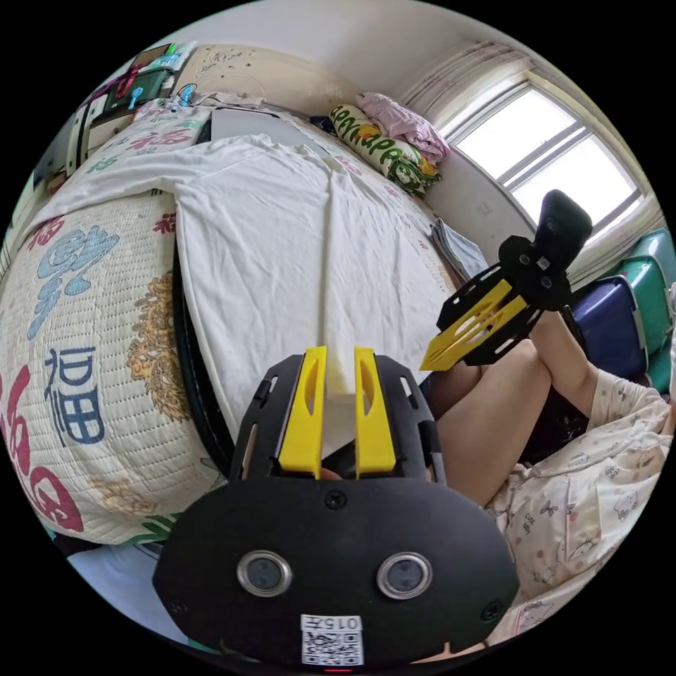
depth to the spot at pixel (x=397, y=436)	0.069 m
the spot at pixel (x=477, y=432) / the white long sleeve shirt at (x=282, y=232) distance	0.497 m
